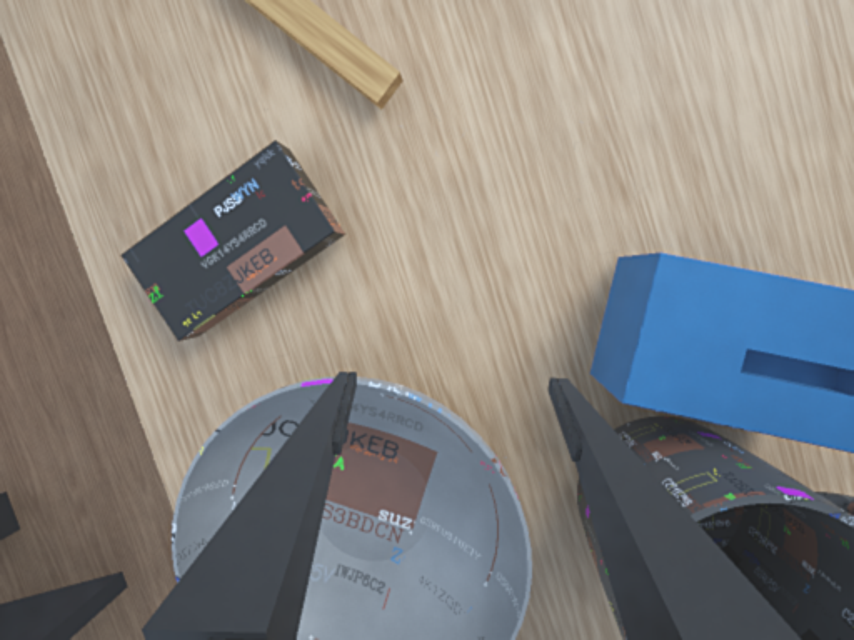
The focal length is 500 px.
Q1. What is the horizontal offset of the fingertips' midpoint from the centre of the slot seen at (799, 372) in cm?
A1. 14 cm

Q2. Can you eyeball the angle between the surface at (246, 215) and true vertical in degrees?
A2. 90 degrees

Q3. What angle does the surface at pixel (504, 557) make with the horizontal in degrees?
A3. 55 degrees

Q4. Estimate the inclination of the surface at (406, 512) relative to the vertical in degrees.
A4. 90 degrees

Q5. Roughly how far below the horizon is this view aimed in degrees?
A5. 82 degrees

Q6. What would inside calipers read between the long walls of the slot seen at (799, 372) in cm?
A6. 1 cm

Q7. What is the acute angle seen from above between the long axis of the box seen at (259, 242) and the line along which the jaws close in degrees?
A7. 35 degrees

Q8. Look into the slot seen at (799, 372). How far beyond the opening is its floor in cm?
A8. 1 cm

